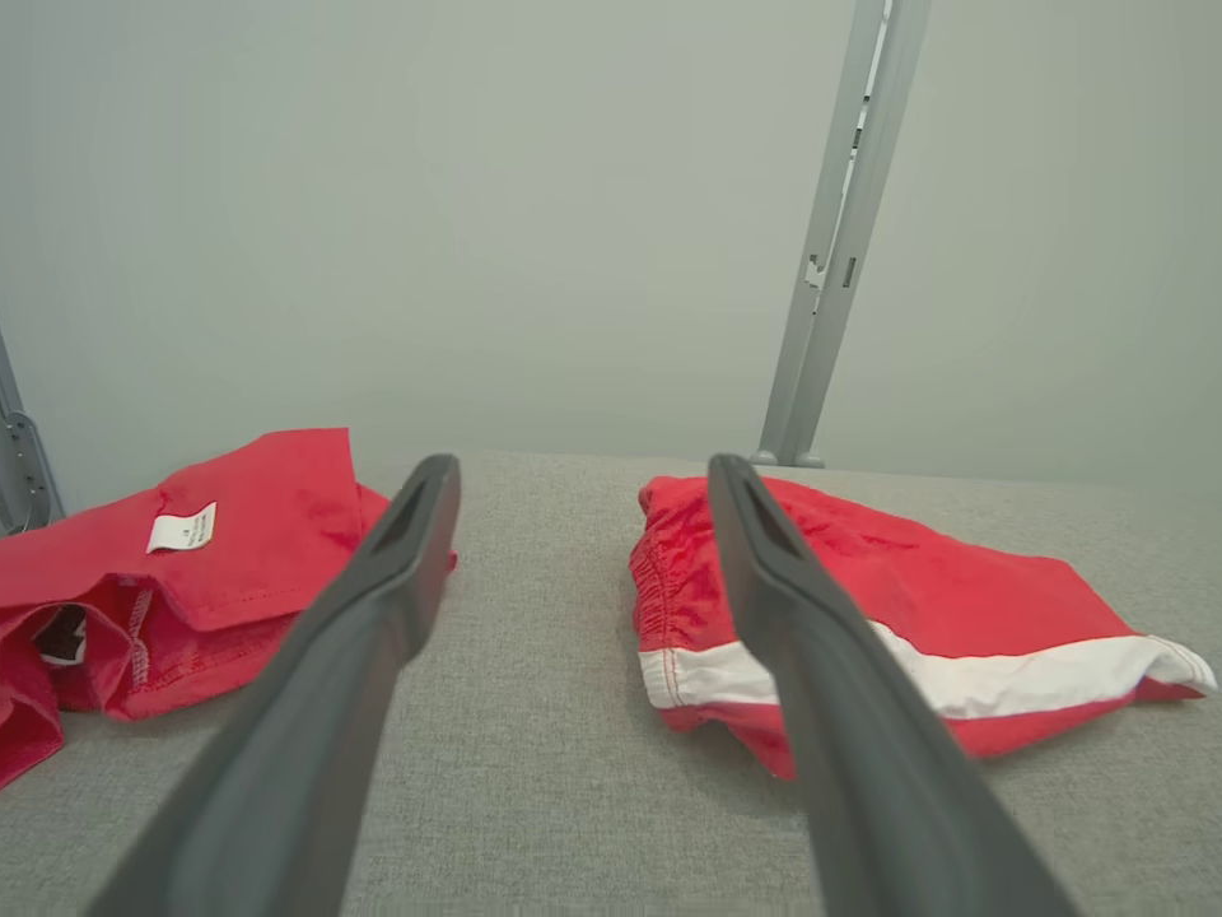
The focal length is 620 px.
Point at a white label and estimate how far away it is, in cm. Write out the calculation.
Position in the image: (183, 533)
Edges: (149, 539), (213, 523)
Size in pixels = sqrt((213 - 149)^2 + (539 - 523)^2) = 66 px
True size: about 3.0 cm
Depth = focal length * true size / size in pixels = 620 * 3.0 / 66 = 28.2 cm
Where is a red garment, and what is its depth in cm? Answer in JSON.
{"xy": [183, 622], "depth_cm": 25.7}
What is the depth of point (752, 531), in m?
0.09
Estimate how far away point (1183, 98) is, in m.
0.66
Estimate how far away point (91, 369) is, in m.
0.77
